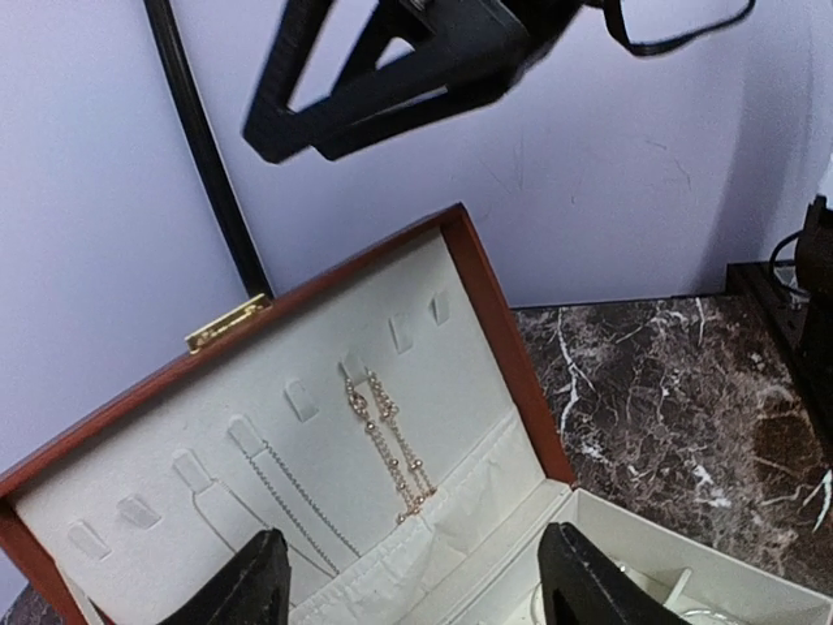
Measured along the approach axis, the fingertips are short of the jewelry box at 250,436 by 6 centimeters.
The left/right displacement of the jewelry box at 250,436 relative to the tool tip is 6 centimeters left.
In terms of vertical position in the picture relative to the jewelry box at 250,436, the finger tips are further down.
